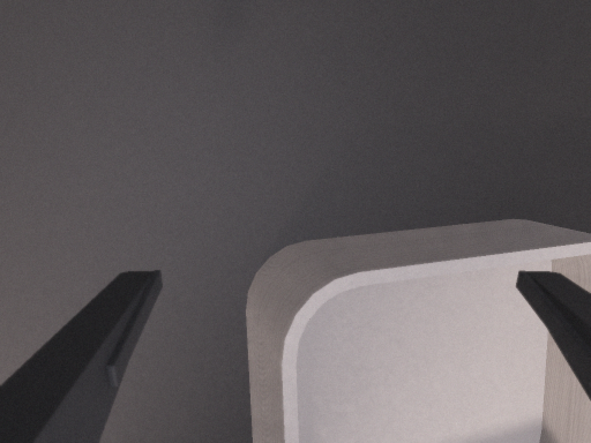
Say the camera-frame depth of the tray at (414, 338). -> 21.7cm
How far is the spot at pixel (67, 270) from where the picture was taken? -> 17.1cm
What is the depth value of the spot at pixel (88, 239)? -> 17.1cm
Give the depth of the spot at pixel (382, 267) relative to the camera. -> 15.7cm
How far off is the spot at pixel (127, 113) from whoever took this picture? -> 16.8cm
